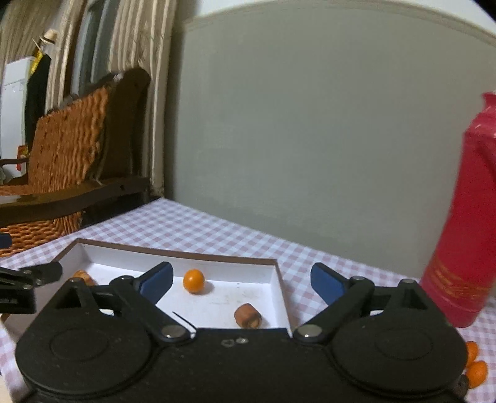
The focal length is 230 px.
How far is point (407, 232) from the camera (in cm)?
37.1
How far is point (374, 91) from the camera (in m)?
0.34
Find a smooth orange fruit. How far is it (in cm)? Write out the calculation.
Position in the image: (193, 280)
Edge pixels: (193, 268), (193, 293)
Span in pixels = 293 - 268 = 25 px
Physical span: about 3.4 cm
Depth = focal length * physical span / span in pixels = 230 * 3.4 / 25 = 31.3 cm
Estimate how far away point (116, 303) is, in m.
0.08
